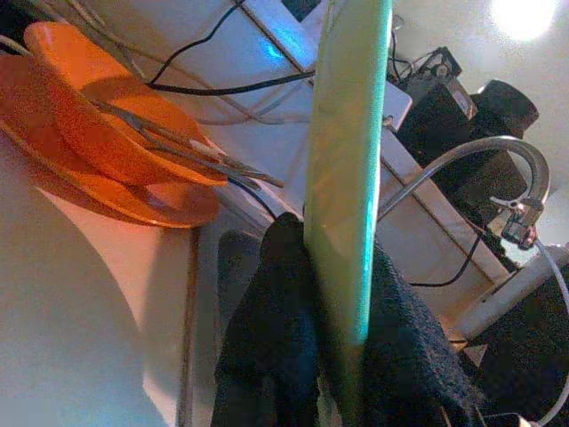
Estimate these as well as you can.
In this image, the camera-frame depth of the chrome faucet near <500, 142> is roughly 50.0 cm.
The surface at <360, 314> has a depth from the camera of 6.1 cm.
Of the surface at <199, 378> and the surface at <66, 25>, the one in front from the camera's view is the surface at <199, 378>.
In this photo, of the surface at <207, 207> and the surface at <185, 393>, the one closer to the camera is the surface at <185, 393>.
